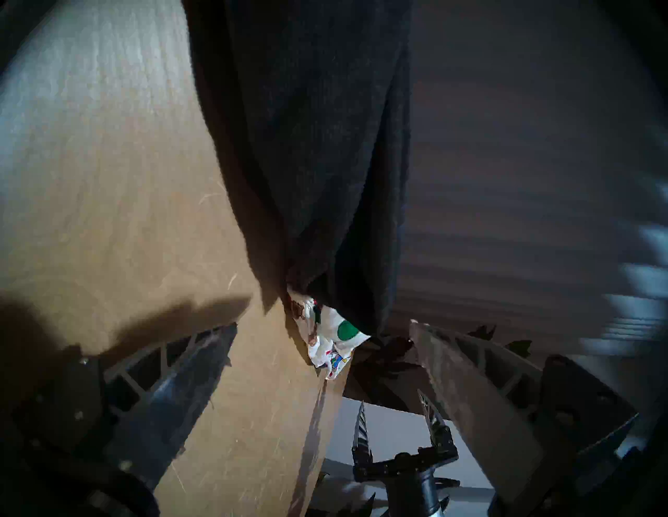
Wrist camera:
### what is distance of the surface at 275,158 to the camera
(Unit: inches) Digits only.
4.3

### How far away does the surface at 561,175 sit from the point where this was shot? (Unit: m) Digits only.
0.767

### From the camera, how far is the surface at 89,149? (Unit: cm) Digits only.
6.1

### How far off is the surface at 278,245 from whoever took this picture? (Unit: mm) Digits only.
189

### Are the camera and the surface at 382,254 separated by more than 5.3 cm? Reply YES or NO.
YES.

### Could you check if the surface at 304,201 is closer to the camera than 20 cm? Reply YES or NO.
YES.

